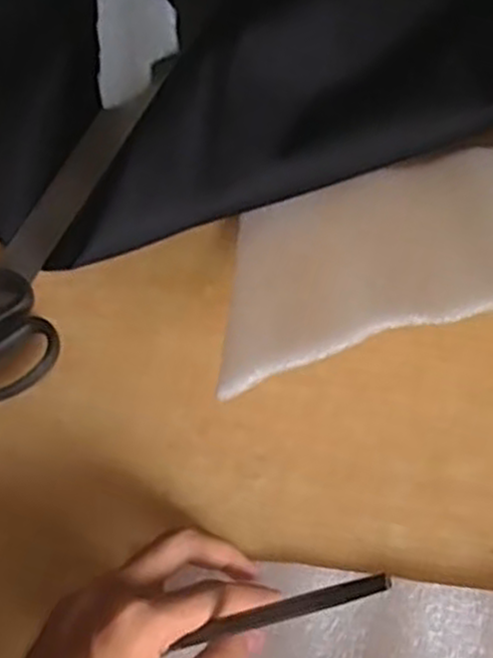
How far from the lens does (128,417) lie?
1.444ft

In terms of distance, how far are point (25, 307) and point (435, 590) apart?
0.269 metres

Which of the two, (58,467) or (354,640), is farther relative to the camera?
(58,467)

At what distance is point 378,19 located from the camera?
1.551 feet

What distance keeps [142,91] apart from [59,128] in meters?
0.071

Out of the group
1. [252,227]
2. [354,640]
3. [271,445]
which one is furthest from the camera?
[252,227]

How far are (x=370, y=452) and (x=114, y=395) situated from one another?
0.146 m

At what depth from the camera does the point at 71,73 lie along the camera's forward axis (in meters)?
0.519

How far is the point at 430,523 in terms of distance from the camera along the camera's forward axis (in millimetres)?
404

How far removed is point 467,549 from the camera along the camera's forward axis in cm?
39.8

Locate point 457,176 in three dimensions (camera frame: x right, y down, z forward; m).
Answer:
(0.124, -0.089, 0.459)

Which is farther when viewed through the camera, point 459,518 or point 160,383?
point 160,383

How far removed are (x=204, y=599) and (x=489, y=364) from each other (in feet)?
0.682

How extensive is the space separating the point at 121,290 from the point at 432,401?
193 mm

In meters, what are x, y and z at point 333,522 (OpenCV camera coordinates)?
(0.045, 0.101, 0.406)

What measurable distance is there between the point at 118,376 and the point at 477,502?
0.210 meters

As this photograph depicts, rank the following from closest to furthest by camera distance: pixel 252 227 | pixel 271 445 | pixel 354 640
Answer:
1. pixel 354 640
2. pixel 271 445
3. pixel 252 227

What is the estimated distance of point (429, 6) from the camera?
47.8cm

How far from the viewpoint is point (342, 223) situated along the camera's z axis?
0.451 metres

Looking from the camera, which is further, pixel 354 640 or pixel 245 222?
pixel 245 222

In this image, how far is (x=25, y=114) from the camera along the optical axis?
516 millimetres

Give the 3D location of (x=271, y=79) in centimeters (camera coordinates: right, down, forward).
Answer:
(1.5, -14.3, 45.6)

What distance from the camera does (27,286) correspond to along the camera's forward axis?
1.513 feet
